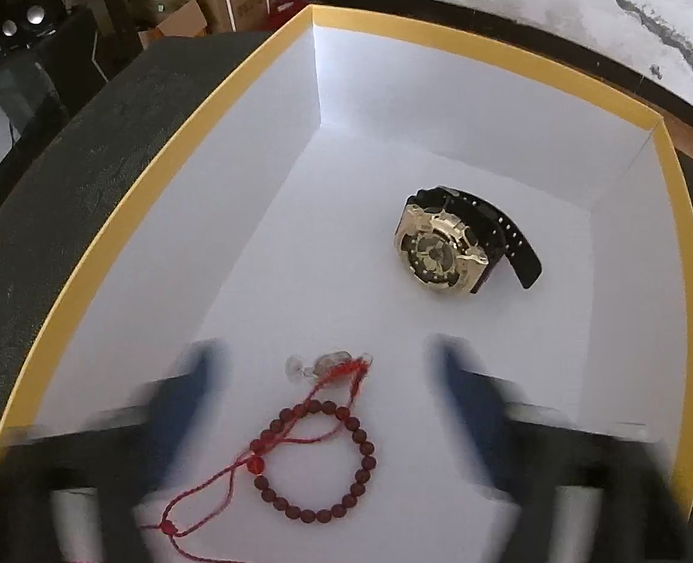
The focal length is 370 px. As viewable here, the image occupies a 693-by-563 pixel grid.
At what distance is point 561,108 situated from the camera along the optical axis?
0.184 metres

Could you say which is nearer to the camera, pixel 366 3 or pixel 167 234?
pixel 167 234

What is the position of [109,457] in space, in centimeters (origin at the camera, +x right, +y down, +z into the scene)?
(-5.3, 4.2, 6.5)

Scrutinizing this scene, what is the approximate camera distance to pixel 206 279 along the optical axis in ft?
0.651

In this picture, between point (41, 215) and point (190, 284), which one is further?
point (41, 215)

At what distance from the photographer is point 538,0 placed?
3.127 ft

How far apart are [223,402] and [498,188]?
0.232 meters

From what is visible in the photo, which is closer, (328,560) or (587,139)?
(328,560)

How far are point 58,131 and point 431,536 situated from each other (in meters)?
1.127

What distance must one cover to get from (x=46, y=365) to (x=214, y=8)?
1.187 m

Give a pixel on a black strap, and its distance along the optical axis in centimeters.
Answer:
(487, 222), 21.5 centimeters

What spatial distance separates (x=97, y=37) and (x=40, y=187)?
70.2 centimetres

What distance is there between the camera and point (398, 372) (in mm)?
199

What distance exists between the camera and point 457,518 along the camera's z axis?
0.536 feet

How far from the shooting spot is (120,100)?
1.005ft

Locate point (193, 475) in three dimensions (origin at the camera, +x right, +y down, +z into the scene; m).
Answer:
(-0.080, 0.107, 0.169)

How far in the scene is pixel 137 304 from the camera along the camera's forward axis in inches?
5.67

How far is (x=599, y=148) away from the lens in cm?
19.3

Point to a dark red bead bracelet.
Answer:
(314,460)

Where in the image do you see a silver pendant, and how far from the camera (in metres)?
(327, 363), 0.200 metres
